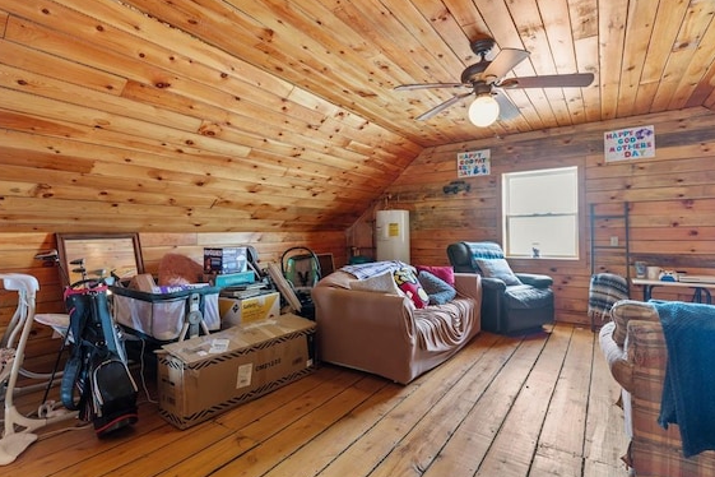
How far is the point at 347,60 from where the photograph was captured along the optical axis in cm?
255

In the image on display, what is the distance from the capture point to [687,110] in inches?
150

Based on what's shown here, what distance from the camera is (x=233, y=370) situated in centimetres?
241

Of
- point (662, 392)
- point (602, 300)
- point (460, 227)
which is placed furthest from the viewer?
point (460, 227)

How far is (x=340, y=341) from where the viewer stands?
9.94ft

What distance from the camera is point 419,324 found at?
2.88 metres

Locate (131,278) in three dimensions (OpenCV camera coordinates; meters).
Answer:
(-1.90, 0.34, 3.10)

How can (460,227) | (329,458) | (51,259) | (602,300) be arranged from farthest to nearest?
1. (460,227)
2. (602,300)
3. (51,259)
4. (329,458)

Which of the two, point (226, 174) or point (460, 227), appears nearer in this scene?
point (226, 174)

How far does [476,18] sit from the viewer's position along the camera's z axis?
210 cm

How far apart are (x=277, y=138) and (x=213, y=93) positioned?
82cm

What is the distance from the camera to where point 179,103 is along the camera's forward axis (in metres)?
2.58

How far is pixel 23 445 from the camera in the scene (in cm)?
195

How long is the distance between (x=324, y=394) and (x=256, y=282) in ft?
4.58

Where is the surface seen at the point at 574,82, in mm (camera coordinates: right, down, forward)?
(1359, -981, 2339)

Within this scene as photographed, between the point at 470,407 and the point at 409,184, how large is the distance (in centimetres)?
359

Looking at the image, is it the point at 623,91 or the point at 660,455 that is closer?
the point at 660,455

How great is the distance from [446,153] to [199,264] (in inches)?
138

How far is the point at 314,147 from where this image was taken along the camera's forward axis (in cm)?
381

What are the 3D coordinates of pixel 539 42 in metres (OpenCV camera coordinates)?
(1.17, -1.26, 2.39)

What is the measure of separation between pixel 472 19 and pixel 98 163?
106 inches

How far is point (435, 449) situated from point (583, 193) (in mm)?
3653

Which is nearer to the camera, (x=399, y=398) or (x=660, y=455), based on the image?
(x=660, y=455)
